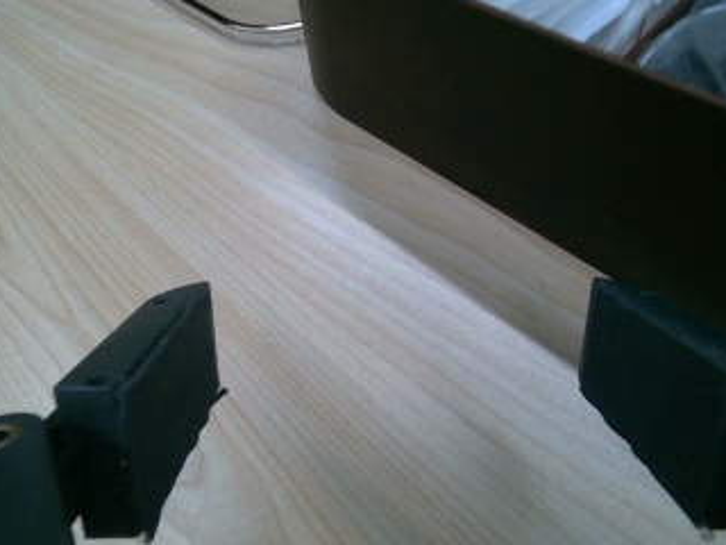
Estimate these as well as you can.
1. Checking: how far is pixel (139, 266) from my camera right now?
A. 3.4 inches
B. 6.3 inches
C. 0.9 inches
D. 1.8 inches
B. 6.3 inches
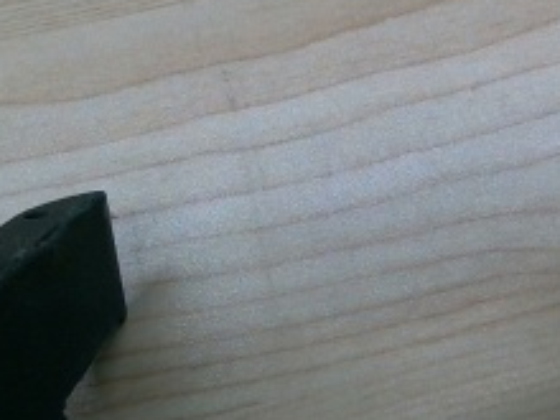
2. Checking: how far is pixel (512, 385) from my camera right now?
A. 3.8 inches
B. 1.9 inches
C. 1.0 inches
A. 3.8 inches
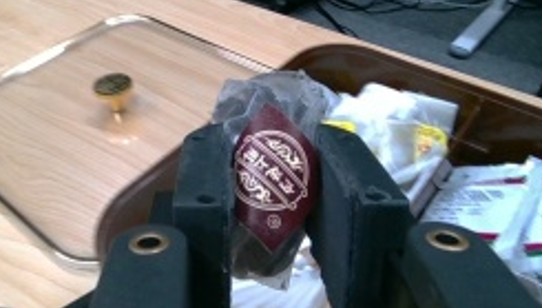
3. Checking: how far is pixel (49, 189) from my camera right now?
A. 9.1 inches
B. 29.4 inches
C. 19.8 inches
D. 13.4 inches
D. 13.4 inches
